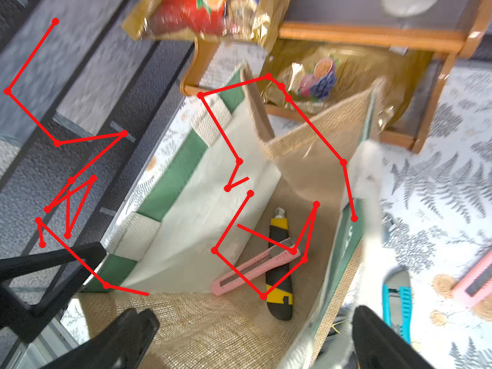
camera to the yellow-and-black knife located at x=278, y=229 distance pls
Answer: Its depth is about 379 mm.
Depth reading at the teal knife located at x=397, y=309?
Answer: I'd estimate 308 mm.
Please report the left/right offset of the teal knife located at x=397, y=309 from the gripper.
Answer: Approximately 199 mm right.
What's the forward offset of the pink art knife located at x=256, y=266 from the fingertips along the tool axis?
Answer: 209 mm ahead.
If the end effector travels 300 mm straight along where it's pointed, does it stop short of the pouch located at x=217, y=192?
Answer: Nope
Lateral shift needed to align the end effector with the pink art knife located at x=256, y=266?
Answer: It's 17 mm right.
